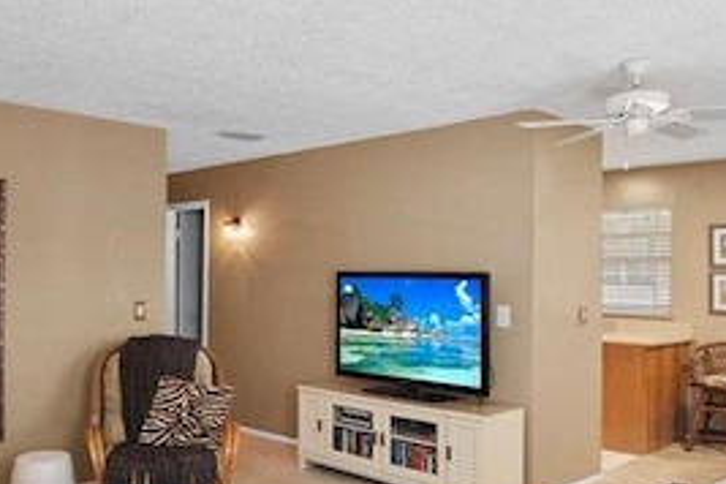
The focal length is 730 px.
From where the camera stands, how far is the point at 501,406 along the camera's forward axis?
4426 millimetres

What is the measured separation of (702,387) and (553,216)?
7.66 ft

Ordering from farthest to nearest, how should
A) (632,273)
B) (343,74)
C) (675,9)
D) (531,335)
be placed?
(632,273) > (531,335) > (343,74) > (675,9)

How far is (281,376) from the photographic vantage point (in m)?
5.75

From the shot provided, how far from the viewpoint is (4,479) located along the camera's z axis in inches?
152

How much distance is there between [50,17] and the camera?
274 centimetres

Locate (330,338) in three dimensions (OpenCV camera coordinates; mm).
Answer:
(-275, 727, 5416)

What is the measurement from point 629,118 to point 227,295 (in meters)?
3.76

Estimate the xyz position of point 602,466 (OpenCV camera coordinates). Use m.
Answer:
(1.61, 1.56, 5.21)

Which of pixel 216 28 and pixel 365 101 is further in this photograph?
pixel 365 101

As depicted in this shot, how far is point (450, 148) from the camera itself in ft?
15.8

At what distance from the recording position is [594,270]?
194 inches

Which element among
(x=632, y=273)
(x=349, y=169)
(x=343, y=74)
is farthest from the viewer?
(x=632, y=273)

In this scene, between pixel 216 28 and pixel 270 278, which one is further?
pixel 270 278

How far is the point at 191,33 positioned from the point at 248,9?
368 millimetres

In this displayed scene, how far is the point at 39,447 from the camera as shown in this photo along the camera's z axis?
4.03 metres

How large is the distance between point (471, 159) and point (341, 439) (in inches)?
77.9

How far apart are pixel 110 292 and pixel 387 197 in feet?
6.51

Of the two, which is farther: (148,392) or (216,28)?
(148,392)

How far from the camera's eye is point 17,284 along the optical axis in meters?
3.99

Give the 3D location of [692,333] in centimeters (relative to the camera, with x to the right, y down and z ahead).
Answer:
(268, 78, 643)

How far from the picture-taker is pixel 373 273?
509cm

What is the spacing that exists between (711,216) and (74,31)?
5369 mm
